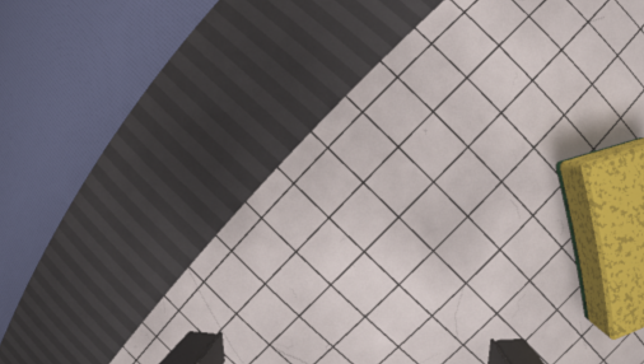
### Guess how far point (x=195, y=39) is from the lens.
241 mm

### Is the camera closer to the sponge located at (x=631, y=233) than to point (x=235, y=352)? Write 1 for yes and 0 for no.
1

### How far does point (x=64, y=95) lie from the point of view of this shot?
1209 mm

